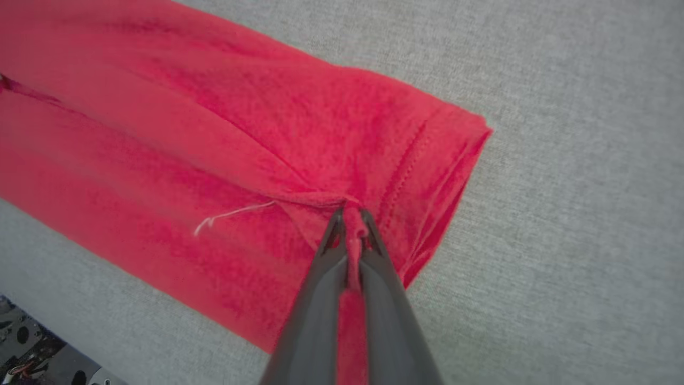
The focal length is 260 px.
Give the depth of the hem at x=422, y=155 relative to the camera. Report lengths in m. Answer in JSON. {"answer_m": 0.103}
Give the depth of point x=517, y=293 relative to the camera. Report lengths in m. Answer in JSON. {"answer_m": 0.108}
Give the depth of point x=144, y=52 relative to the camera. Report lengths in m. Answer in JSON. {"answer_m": 0.135}
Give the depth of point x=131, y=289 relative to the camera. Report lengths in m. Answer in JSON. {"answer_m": 0.138}
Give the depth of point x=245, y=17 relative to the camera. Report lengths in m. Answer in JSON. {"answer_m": 0.140}
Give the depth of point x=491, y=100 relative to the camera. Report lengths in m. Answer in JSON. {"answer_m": 0.118}
